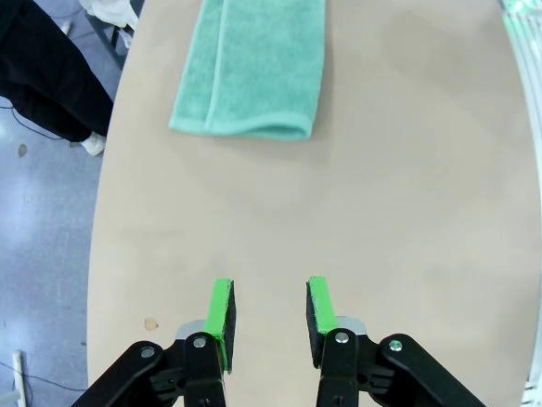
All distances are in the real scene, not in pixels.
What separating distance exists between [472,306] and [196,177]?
0.37 metres

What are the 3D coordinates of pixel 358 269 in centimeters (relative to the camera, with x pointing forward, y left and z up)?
(36.5, -9.9, -7.4)

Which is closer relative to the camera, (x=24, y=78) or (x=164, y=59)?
(x=164, y=59)

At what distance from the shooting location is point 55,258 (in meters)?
1.39

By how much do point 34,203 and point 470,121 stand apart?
72.82 inches

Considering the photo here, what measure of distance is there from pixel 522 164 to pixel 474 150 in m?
0.08

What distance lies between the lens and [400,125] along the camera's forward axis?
1.268 ft

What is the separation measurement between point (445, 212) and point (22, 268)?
187.6 centimetres

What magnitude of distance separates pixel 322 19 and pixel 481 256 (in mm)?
378

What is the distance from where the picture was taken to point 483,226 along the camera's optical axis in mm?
353

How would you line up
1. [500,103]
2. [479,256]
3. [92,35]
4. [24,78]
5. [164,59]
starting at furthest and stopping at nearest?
[92,35] → [24,78] → [164,59] → [500,103] → [479,256]

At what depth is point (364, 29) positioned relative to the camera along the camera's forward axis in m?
0.42

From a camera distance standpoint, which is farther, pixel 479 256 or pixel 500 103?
pixel 500 103

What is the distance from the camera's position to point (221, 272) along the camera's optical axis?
0.38 m

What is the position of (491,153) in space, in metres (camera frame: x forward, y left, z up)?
(0.366, -0.283, 0.065)

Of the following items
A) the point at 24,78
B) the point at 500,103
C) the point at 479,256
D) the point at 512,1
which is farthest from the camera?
the point at 24,78

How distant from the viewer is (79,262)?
1370mm

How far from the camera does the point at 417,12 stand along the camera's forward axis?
1.352ft

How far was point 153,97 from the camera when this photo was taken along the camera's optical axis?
1.435 ft

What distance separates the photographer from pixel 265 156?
0.40 meters

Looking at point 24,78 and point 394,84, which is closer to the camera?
point 394,84

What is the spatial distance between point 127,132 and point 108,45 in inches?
46.53

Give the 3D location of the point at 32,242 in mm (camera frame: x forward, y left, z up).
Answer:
(1427, 1228, -194)
